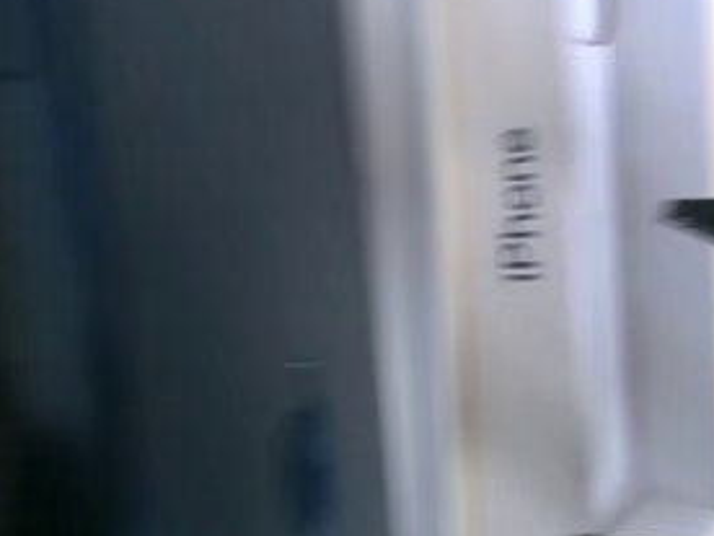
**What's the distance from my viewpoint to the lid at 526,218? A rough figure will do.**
Looks like 8 inches.

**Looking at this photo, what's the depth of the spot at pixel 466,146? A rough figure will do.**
Estimated at 7 inches.

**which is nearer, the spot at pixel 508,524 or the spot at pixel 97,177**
Closer: the spot at pixel 97,177

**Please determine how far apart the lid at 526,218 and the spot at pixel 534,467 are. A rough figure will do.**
About 2 inches apart.

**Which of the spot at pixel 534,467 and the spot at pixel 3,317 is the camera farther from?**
It's the spot at pixel 534,467.

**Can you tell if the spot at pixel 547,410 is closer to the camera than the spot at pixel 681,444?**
yes

